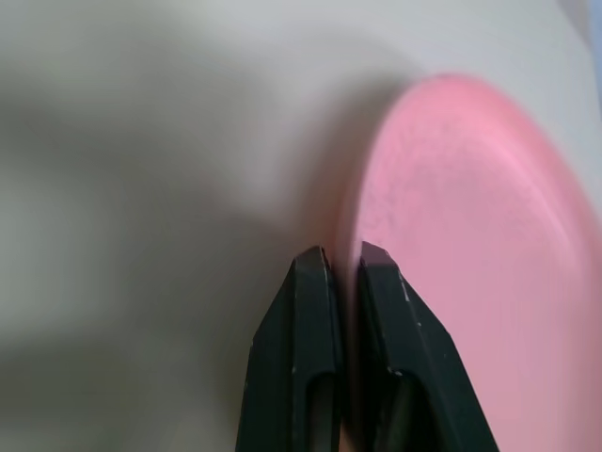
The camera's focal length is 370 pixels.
depth at the surface at (402,292): 7.1cm
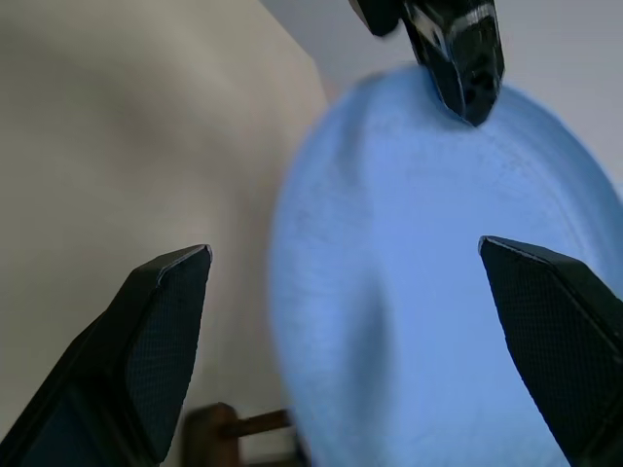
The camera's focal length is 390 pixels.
depth at the wooden dish rack at (222,426): 19.6cm
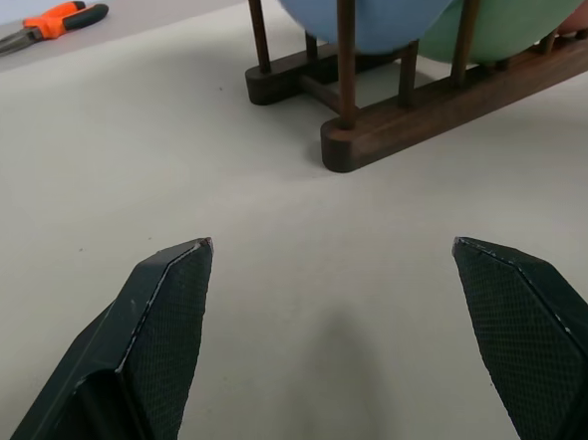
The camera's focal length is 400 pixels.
depth at the rack at (427,115): 20.9cm
